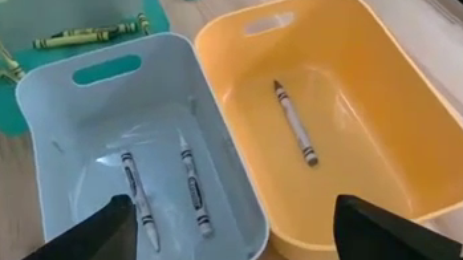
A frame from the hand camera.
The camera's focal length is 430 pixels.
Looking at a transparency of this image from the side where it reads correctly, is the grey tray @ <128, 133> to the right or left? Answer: left
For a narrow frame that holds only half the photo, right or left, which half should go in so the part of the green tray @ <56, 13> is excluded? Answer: right
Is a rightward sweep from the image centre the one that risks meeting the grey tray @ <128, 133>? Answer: no
